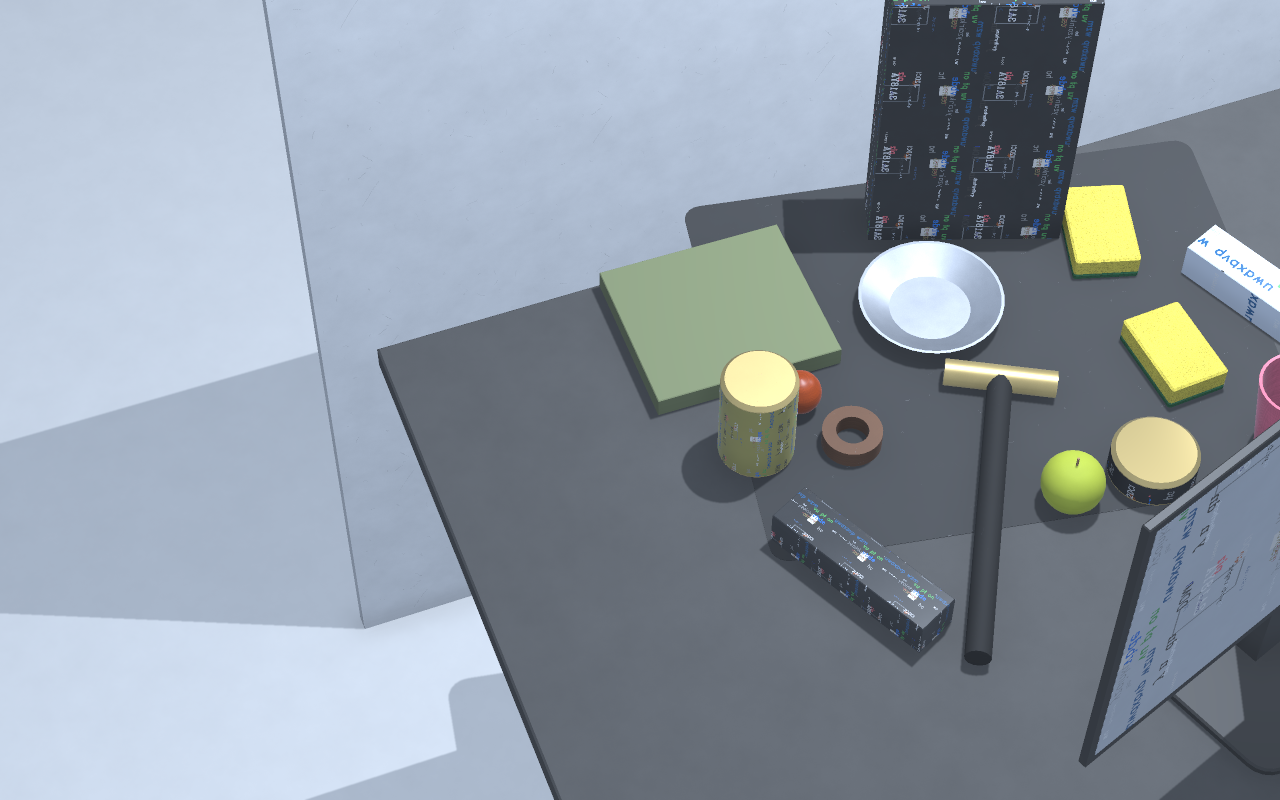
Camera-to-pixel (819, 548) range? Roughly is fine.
roughly 8 ft

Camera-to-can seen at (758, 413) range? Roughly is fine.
roughly 8 ft

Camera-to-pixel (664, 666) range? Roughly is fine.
roughly 8 ft

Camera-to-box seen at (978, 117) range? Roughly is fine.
roughly 8 ft

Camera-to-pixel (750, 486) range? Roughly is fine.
roughly 8 ft

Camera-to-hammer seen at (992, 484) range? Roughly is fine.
roughly 8 ft

